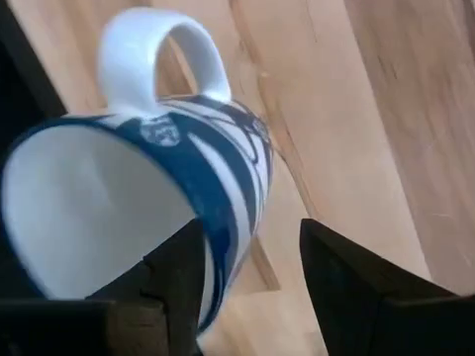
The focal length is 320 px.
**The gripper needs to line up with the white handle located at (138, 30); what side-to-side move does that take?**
0.033 meters left, more or less.

